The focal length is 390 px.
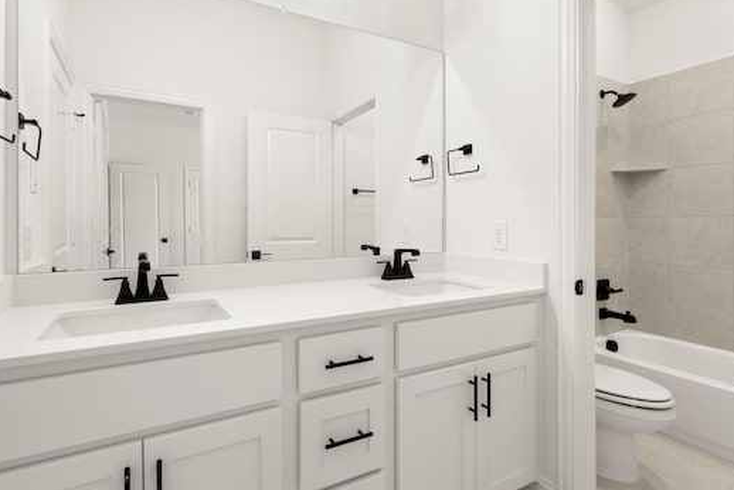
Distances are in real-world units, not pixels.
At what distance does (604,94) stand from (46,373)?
3.12 meters

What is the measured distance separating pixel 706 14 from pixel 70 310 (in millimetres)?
3592

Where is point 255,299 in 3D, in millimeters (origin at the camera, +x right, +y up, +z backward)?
(-379, -181, -1303)

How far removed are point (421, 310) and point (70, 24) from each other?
1.50 m

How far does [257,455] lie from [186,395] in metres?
0.25

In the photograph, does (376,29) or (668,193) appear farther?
(668,193)

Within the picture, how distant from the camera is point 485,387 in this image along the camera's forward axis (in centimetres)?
143

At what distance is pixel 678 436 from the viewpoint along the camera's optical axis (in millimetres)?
2233

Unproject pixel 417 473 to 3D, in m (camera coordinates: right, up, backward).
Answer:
(0.15, -0.72, -1.29)

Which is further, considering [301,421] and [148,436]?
[301,421]

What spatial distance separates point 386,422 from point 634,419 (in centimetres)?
123

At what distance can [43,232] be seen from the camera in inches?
47.1

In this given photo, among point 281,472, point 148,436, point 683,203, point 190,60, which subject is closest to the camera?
point 148,436

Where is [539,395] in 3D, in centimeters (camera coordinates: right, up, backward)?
(66, -58, -163)

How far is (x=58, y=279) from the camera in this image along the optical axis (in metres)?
1.19

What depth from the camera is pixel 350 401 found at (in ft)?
3.72

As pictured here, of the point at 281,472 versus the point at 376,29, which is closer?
the point at 281,472

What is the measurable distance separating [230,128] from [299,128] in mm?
301

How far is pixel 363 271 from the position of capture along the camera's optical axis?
6.07 feet

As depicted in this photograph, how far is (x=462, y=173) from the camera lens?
1.95 m

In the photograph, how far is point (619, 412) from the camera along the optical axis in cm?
182

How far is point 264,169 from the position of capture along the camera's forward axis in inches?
62.8

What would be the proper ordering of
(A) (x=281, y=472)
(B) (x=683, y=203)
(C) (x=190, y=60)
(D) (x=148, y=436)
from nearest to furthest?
(D) (x=148, y=436), (A) (x=281, y=472), (C) (x=190, y=60), (B) (x=683, y=203)
